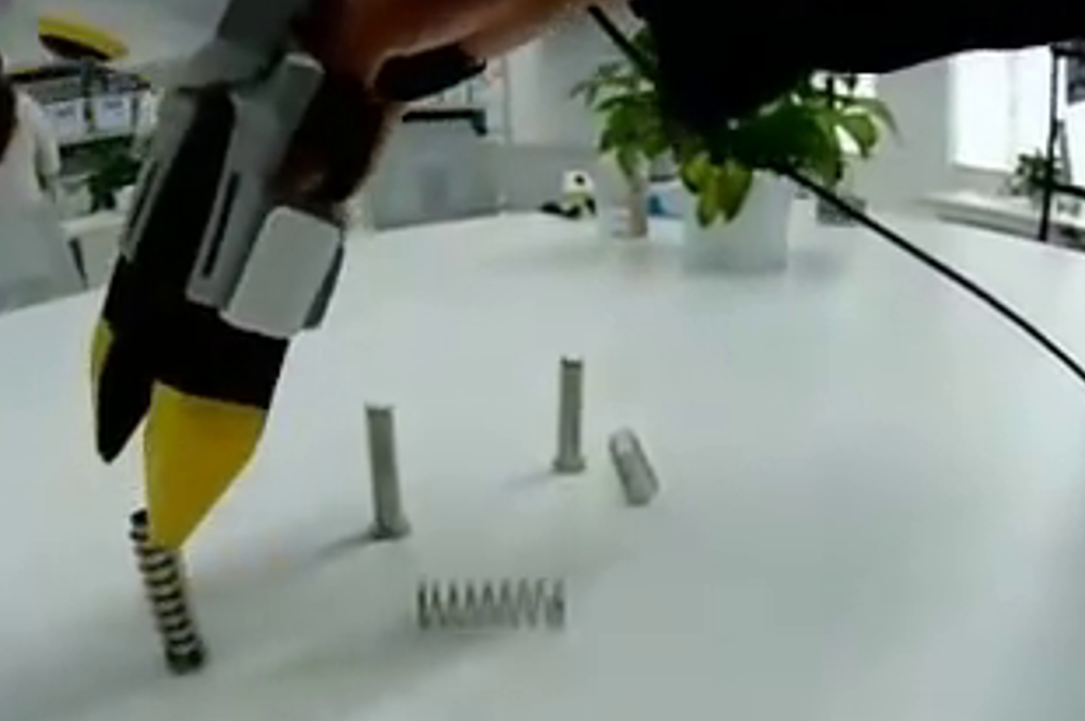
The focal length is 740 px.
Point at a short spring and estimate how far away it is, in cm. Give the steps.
Location: (453, 603)
Edges: (418, 603), (565, 603)
Size in pixels = 565 − 418 = 147 px
Physical size ≈ 5.4 cm
Depth = focal length × physical size ÷ size in pixels = 740 × 5.4 ÷ 147 = 27.2 cm
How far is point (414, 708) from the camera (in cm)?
21.7
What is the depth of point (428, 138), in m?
2.323
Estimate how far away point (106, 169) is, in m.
3.045
